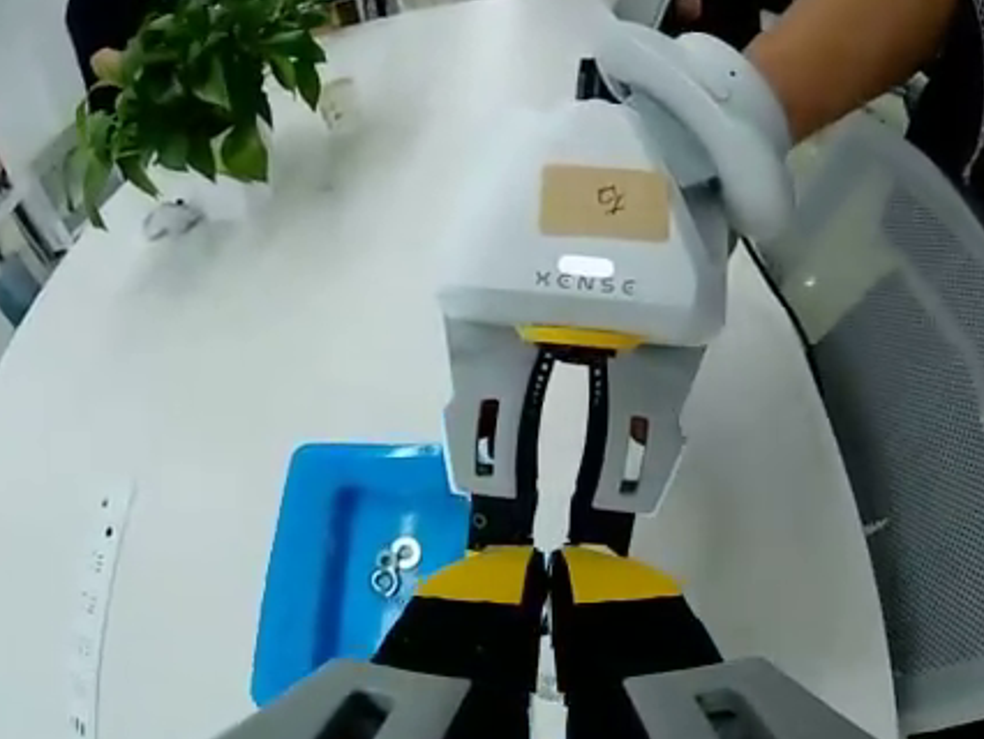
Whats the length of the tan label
1.0 inches.
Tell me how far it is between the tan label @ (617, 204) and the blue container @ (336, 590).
11.3 inches.
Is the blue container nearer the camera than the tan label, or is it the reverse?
The tan label.
